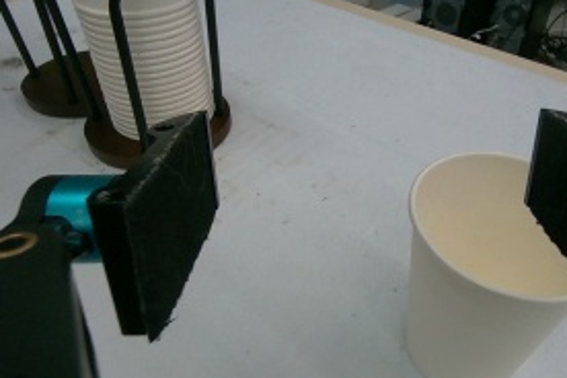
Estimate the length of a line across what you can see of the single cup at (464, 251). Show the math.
Real size ≈ 8.6 cm
Edges: (425, 169), (519, 364)
Size in the image = √((519 - 425)² + (364 - 169)²) = 216 px
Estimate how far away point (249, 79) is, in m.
0.419
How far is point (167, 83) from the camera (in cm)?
29.6
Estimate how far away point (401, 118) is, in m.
0.377
